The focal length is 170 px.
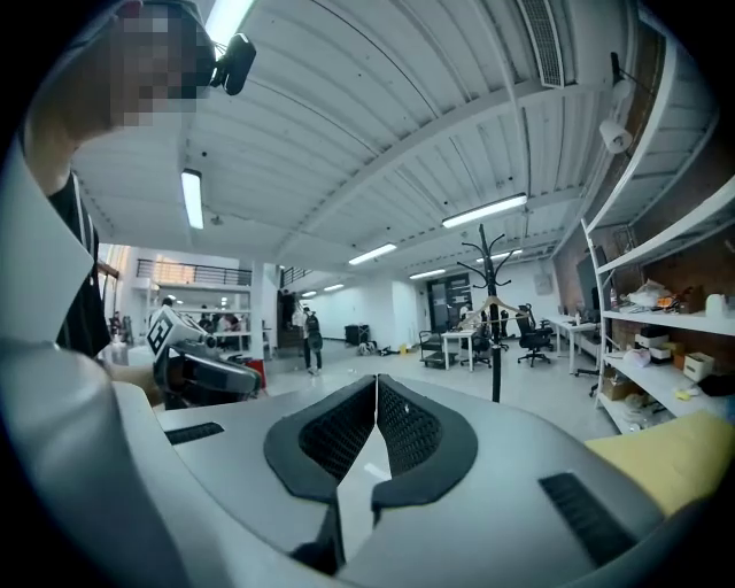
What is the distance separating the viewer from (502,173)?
170.8 cm

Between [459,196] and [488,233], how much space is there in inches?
73.10

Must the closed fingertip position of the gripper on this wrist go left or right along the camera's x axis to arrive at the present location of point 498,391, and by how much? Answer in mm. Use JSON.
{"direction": "right", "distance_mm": 778}

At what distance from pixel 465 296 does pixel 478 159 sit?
15.343ft

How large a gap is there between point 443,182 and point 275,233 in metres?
3.128

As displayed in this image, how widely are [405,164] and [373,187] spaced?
55.8 cm

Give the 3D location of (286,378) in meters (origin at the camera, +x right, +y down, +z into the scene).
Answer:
(-1.882, 1.829, 3.252)

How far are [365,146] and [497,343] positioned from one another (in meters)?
2.105

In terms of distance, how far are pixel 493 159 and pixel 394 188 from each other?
1.333m

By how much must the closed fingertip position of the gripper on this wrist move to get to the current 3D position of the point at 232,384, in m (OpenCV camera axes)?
(-0.149, 0.047, 0.039)

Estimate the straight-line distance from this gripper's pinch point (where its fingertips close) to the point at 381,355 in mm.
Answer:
5513

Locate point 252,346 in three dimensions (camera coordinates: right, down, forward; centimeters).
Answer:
(-263.3, 114.5, 318.3)

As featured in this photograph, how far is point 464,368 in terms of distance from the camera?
327.4 centimetres

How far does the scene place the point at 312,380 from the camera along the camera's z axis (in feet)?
10.567

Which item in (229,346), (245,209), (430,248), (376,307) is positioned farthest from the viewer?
(376,307)

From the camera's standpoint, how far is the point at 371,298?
5741 mm

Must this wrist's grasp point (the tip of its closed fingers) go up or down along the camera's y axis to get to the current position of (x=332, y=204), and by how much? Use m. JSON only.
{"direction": "up", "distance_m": 1.254}

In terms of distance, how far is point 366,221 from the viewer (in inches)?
119.06

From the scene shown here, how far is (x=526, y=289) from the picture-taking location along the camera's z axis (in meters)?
4.557

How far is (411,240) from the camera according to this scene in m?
3.748

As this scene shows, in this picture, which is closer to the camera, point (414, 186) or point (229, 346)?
point (414, 186)

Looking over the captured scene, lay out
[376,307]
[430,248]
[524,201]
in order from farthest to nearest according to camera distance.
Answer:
1. [376,307]
2. [430,248]
3. [524,201]

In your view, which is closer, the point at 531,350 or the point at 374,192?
the point at 374,192

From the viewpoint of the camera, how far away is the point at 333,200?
84.96 inches

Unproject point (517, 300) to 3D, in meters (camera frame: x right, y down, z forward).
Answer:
(4.710, 0.238, 4.755)

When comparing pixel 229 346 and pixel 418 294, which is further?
pixel 418 294

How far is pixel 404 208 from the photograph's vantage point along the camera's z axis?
265.8 centimetres
